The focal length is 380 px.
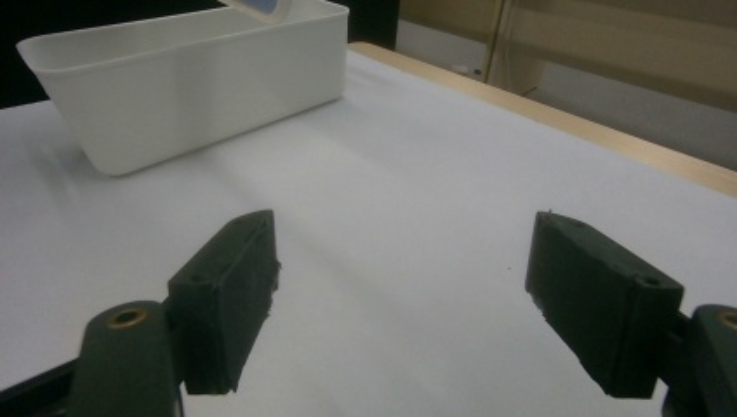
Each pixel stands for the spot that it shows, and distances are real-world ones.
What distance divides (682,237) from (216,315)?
1.080 feet

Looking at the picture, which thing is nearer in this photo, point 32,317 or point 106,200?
point 32,317

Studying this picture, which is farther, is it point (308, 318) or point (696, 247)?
point (696, 247)

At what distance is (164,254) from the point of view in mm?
254

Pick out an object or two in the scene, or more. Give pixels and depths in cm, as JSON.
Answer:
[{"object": "bin", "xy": [192, 79], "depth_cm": 31.2}]

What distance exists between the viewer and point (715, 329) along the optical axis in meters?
0.059

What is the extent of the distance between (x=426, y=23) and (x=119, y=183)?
5.793 feet

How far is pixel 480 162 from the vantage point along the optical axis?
0.344m

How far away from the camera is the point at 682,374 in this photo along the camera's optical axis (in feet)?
0.204

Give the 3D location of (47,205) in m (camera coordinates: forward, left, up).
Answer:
(0.289, 0.246, 0.003)

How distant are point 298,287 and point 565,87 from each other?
2252 millimetres

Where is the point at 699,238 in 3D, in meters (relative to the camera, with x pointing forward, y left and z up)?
(0.271, -0.241, -0.021)

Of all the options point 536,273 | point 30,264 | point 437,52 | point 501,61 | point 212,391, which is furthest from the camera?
point 437,52

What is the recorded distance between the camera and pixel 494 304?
0.227m

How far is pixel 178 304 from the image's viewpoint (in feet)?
0.217

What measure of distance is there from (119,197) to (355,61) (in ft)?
1.165

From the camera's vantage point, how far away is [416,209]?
11.54 inches

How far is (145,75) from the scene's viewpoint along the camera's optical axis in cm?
28.7
